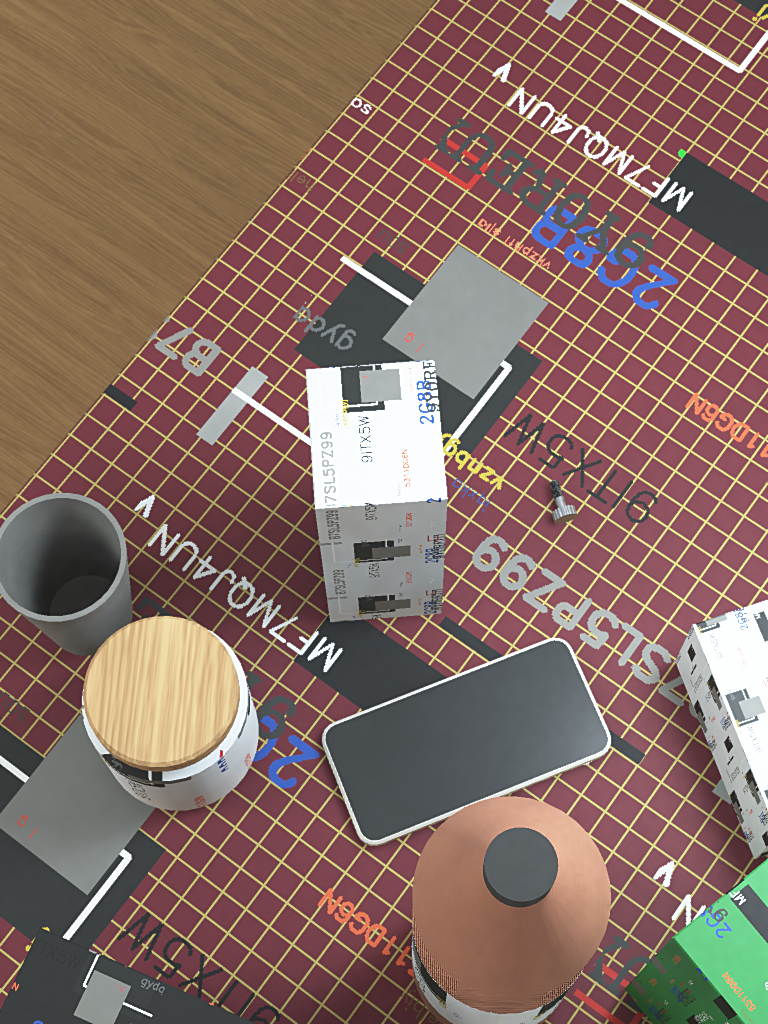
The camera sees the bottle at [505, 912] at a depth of eight hundred one millimetres.
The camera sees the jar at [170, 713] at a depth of one thousand sixteen millimetres.
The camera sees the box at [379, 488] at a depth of nine hundred sixty-one millimetres.
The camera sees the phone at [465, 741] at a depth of one thousand one hundred eight millimetres.
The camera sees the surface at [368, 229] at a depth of one thousand two hundred thirty-one millimetres.
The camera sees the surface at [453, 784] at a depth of one thousand ninety-nine millimetres.
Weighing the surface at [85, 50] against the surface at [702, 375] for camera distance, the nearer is the surface at [702, 375].
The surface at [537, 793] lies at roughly one thousand one hundred five millimetres from the camera.
